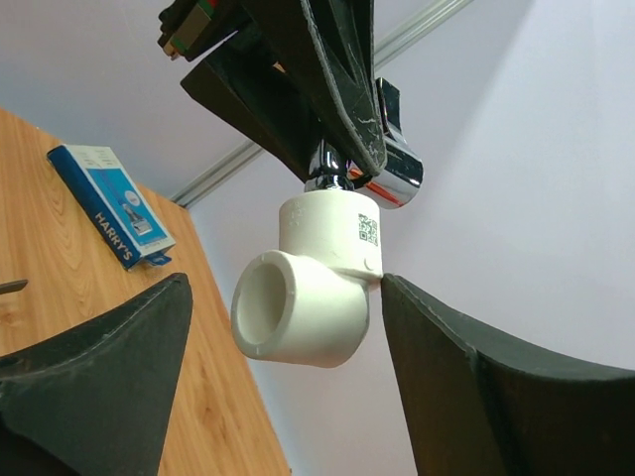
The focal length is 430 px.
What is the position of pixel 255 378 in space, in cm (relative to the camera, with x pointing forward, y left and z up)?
(72.3, 10.7, -24.0)

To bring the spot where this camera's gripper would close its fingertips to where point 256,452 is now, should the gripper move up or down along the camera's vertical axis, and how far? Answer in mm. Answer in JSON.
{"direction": "down", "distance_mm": 286}

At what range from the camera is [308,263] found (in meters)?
0.133

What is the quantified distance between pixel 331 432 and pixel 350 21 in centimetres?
63.8

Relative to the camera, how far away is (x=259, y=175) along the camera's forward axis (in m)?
0.875

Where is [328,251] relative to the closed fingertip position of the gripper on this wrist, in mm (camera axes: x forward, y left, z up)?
(-11, -19, 13)

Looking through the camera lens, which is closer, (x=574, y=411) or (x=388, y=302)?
(x=574, y=411)

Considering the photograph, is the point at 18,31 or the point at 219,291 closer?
the point at 18,31

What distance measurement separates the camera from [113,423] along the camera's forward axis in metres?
0.084

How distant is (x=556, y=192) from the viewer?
0.668 m

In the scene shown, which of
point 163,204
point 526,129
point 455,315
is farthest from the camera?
point 163,204

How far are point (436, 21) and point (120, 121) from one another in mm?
609

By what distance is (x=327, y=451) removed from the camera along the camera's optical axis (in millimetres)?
667

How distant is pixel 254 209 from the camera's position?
852mm

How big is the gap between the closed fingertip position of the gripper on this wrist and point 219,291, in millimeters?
671

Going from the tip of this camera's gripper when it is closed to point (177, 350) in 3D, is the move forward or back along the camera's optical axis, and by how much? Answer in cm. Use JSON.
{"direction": "back", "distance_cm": 1.9}

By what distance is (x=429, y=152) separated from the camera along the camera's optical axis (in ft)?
2.495

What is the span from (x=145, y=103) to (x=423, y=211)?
50.0cm

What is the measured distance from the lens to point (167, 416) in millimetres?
122

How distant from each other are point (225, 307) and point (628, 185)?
26.08 inches

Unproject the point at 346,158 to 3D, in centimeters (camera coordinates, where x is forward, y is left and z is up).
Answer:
(16.8, -1.1, 3.1)

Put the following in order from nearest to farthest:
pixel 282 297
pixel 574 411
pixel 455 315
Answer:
1. pixel 574 411
2. pixel 455 315
3. pixel 282 297

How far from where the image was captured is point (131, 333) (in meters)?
0.094

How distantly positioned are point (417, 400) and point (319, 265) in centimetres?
4.8

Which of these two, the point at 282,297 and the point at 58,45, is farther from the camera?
the point at 58,45

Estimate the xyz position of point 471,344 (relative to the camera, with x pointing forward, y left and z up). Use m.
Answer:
(0.087, -0.031, -0.021)
